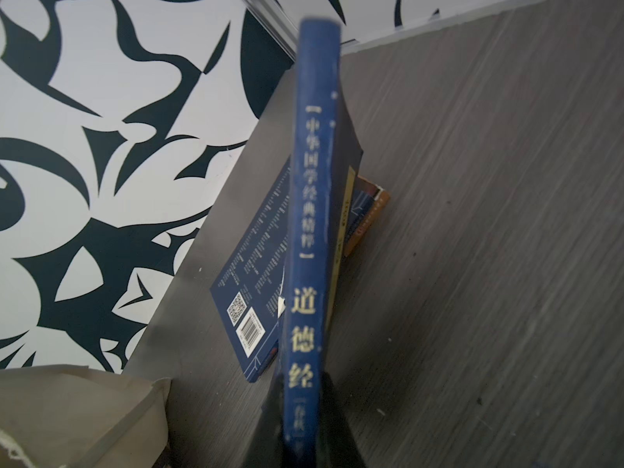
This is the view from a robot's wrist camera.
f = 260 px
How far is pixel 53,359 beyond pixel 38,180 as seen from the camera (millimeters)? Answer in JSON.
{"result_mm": 105}

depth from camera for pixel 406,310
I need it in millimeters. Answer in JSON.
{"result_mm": 185}

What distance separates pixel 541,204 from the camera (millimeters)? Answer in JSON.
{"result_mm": 154}

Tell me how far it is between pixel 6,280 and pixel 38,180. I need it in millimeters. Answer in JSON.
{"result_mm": 186}

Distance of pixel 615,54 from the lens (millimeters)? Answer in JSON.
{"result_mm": 155}

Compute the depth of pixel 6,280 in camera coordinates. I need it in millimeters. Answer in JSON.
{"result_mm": 446}

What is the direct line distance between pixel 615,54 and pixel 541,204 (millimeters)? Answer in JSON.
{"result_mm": 89}

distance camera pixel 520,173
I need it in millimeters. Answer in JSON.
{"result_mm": 168}

